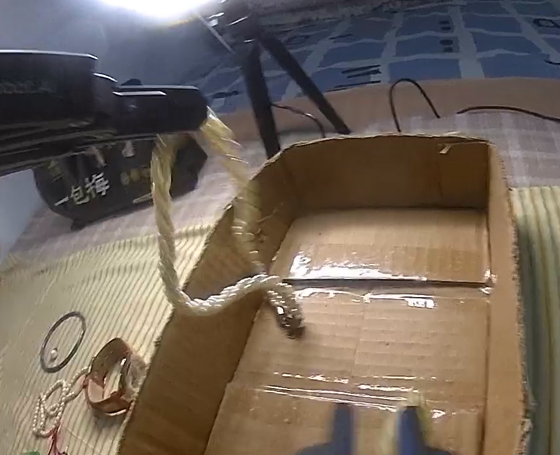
farther target (the spot at pixel <60, 191>, the spot at pixel <80, 403>)	The spot at pixel <60, 191>
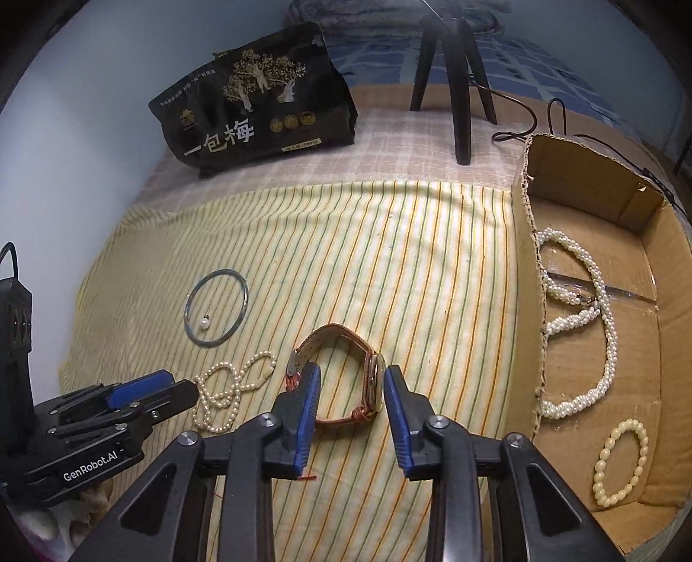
farther target (the spot at pixel <197, 440>, the spot at pixel <270, 382>)	The spot at pixel <270, 382>
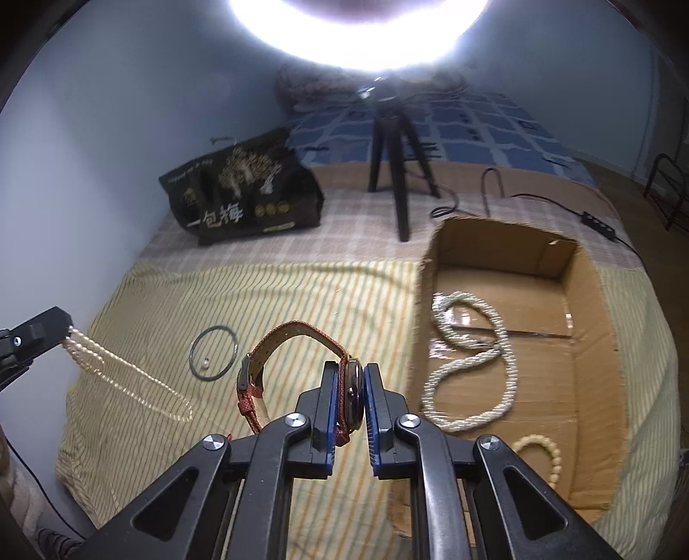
farther target (the spot at pixel <300, 362>, the spot at pixel <486, 106>)	The spot at pixel <486, 106>
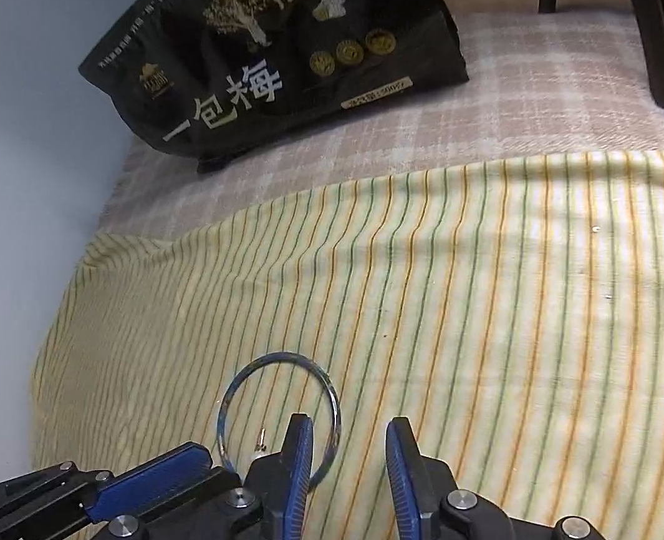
farther target (the spot at pixel <219, 200>, the spot at pixel <485, 153>)	The spot at pixel <219, 200>
